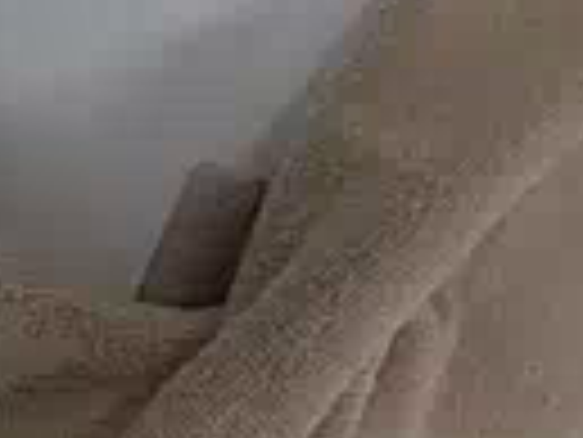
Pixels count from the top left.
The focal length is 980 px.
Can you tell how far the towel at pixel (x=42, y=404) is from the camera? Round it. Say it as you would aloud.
Twenty-four centimetres
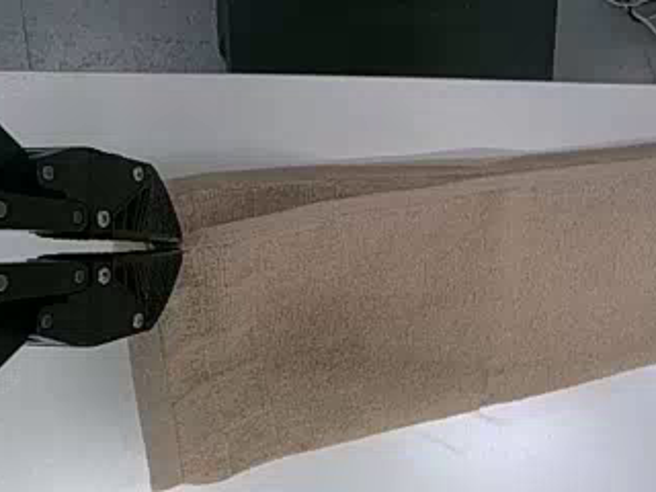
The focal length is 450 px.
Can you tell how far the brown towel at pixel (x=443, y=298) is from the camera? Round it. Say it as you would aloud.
Twenty-nine centimetres
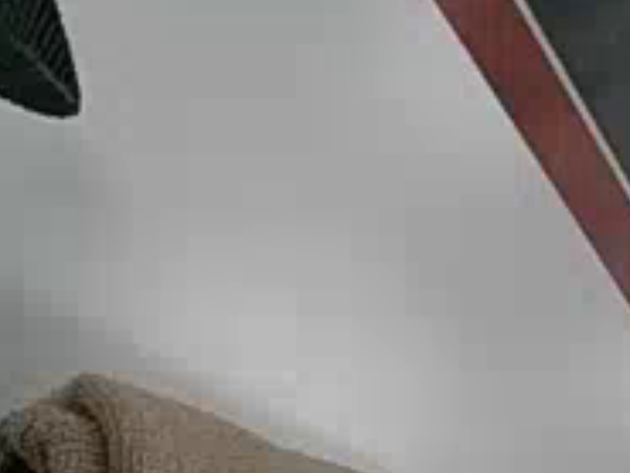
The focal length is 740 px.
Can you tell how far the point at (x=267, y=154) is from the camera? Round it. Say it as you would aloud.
Thirty-one centimetres
